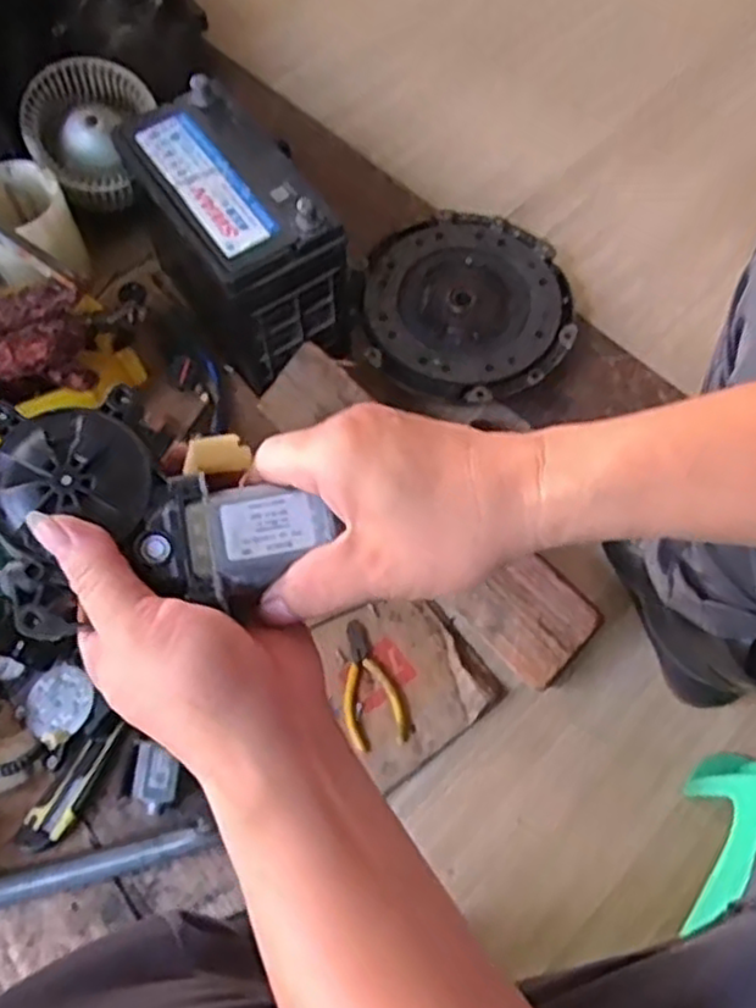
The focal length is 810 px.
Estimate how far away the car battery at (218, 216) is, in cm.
82.8
